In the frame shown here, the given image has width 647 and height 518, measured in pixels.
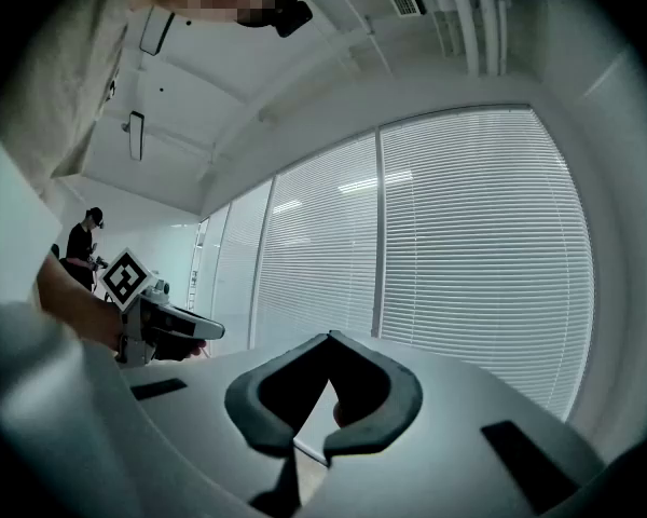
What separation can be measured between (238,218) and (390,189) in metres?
1.890

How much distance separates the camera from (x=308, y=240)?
1.158m

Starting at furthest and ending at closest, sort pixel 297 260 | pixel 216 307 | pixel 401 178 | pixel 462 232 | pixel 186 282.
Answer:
pixel 186 282 > pixel 216 307 > pixel 297 260 > pixel 401 178 > pixel 462 232

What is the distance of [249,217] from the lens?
179.5cm

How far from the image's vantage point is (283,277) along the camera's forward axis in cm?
125.4

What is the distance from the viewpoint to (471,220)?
0.577 metres

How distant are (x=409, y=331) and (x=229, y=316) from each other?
1.841m

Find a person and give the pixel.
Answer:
(82, 237)

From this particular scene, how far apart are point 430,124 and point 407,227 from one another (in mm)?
738

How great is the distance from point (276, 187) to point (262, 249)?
667 millimetres

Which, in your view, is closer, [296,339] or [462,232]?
[462,232]

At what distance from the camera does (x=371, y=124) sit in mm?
964

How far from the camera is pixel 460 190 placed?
0.616 m

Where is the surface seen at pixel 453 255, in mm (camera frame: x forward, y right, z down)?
(618, 591, -13)

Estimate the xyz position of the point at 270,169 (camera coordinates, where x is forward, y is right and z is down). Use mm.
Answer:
(1664, -615, -1004)

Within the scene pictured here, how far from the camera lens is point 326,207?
1116mm

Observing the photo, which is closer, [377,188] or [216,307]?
[377,188]

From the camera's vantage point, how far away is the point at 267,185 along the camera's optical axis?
1698 mm
